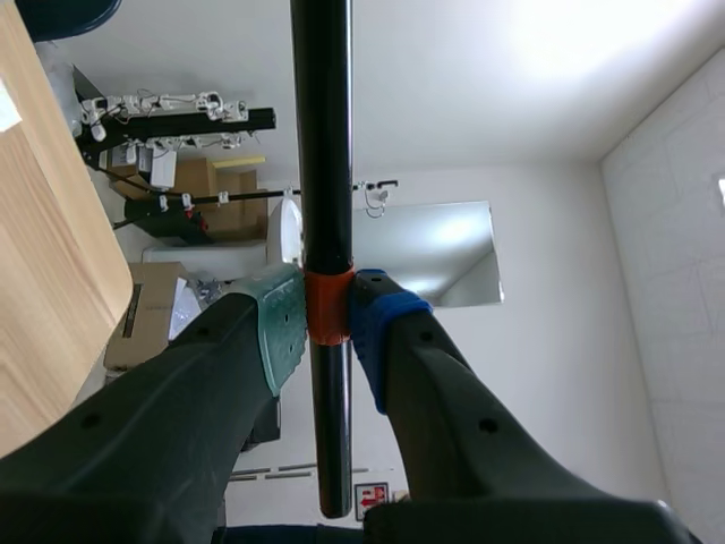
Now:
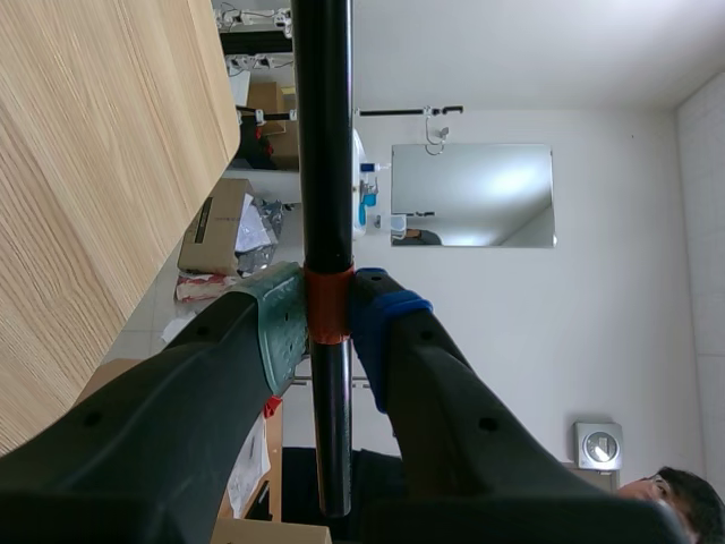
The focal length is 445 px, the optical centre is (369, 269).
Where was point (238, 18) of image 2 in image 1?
[157, 104]
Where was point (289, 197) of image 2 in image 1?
[228, 274]
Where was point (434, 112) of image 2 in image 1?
[369, 187]
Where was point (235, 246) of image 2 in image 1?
[168, 335]
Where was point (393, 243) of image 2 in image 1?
hidden
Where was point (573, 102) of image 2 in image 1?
[505, 160]
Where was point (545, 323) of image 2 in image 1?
[501, 382]
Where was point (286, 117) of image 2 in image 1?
[215, 200]
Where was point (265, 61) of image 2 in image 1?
[191, 141]
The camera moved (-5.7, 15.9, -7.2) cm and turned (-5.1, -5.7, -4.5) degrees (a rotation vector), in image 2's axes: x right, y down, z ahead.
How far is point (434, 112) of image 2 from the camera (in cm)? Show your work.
Same point in image 1: (369, 187)
Lens distortion: small
With the camera's turn undone = (369, 187) rotated by (5.1, 5.7, 4.5) degrees = (422, 147)
Disparity in y = 147 - 112 = 35 px
Pixels from centre = 147 - 269 = -122 px
Depth = (focal length * move down - pixels from centre * move ahead) / disparity = (445 * 15.9 - (-122) * (-7.2)) / 35 = (7075.5 - 878.4) / 35 = 6197.1 / 35 = 177.1 cm
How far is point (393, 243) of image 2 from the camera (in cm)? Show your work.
Same point in image 1: hidden, so can't triangulate
Estimated depth ~ 251.0 cm
